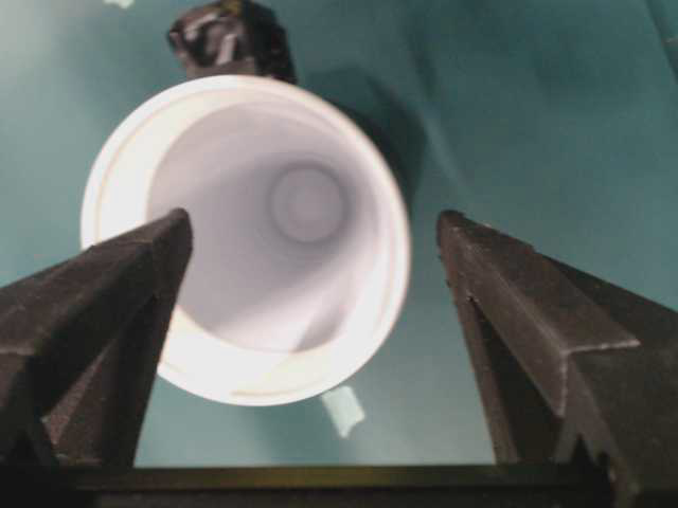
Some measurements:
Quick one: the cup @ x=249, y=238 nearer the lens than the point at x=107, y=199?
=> no
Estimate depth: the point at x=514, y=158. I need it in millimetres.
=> Roughly 234 mm from the viewpoint.
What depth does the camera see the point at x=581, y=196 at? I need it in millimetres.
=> That's 234 mm.
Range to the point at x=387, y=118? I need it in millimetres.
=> Approximately 238 mm.
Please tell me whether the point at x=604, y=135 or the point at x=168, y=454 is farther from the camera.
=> Looks like the point at x=168, y=454.
